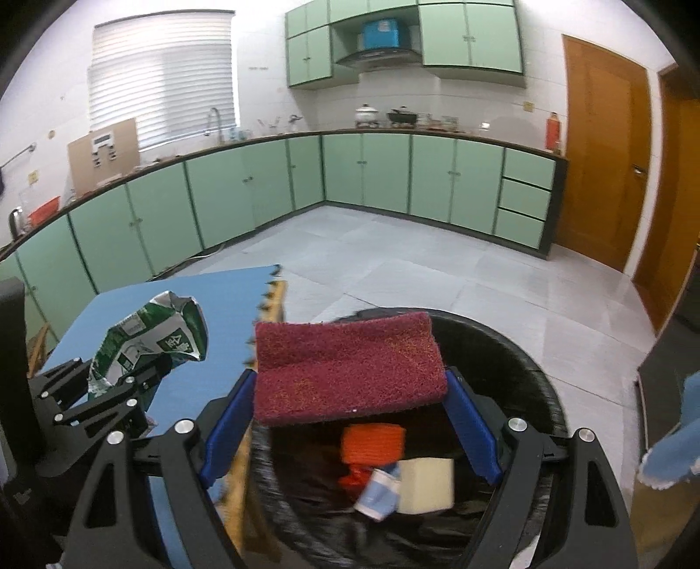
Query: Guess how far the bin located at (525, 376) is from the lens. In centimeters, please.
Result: about 27.1 centimeters
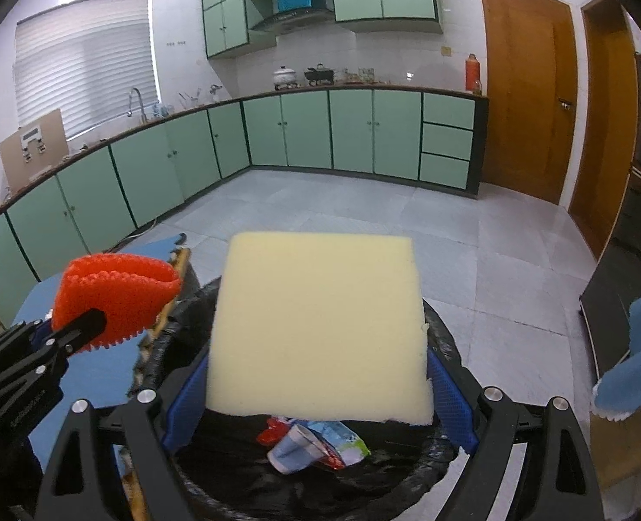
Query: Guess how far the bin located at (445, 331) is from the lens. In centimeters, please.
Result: about 26.0 centimeters
